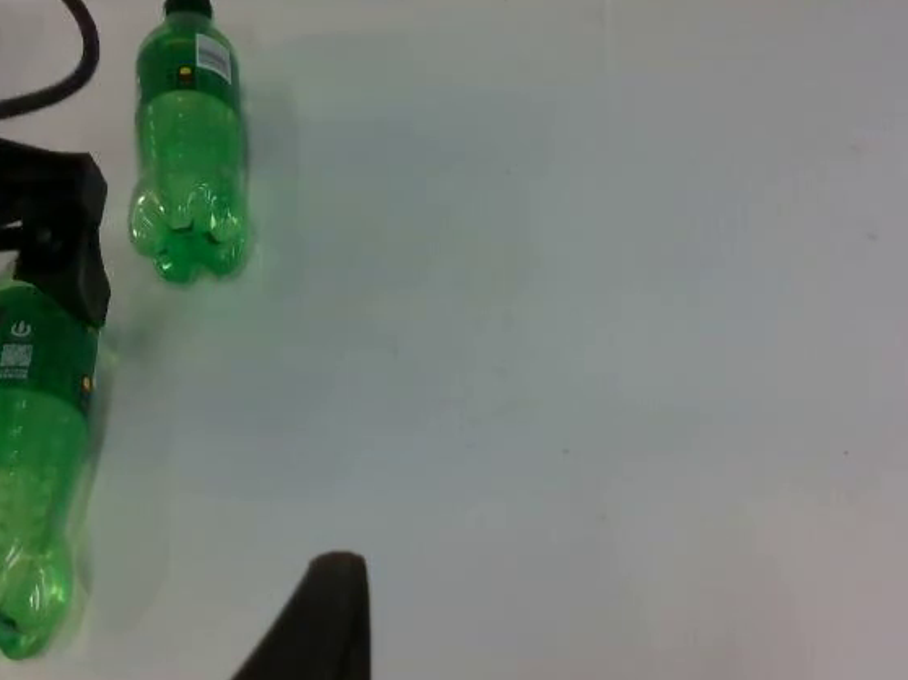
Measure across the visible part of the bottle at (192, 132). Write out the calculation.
Physical size ≈ 6.0 cm
Edge pixels: (137, 132), (244, 132)
Size in the image = 244 − 137 = 107 px
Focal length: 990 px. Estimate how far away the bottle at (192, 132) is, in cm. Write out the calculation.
Distance from the camera = focal length × physical size / size in the image = 990 × 6.0 / 107 = 55.5 cm
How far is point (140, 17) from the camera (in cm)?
71.6
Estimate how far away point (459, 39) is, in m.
0.687
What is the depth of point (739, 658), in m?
0.402
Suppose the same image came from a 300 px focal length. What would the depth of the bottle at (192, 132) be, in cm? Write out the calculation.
Distance from the camera = focal length × physical size / size in the image = 300 × 6.0 / 107 = 16.8 cm
